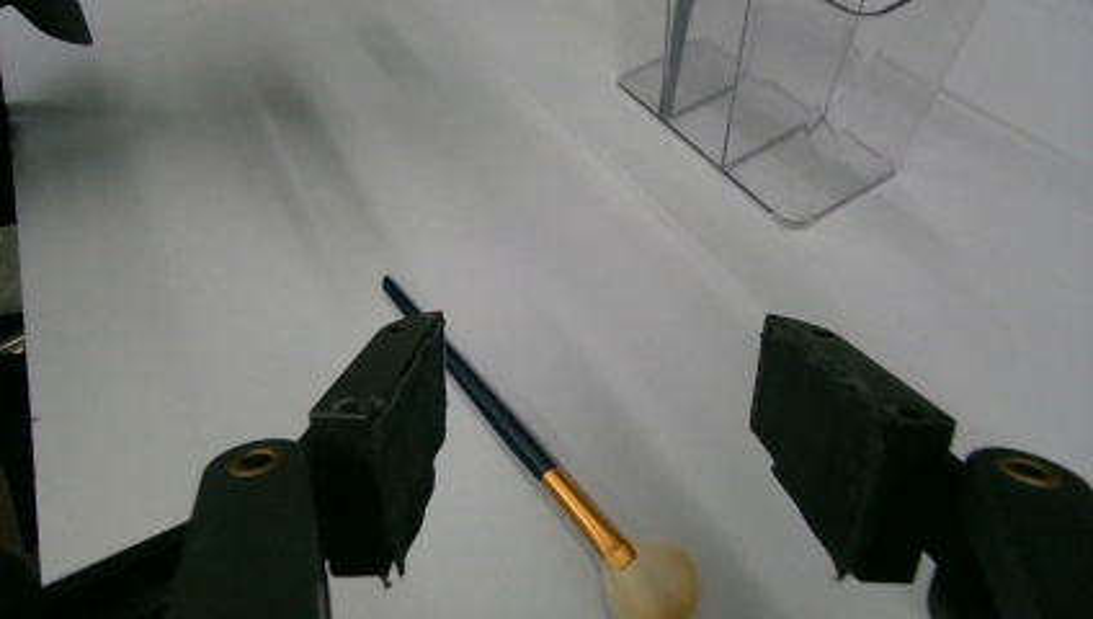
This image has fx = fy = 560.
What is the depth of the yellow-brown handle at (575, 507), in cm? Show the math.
Physical span ≈ 3.4 cm
Opposite edges: (545, 473), (626, 563)
Span in pixels = sqrt((626 - 545)^2 + (563 - 473)^2) = 121 px
Depth = focal length * physical span / span in pixels = 560 * 3.4 / 121 = 15.7 cm
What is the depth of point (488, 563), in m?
0.167
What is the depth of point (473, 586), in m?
0.164
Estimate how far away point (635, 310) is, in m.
0.208
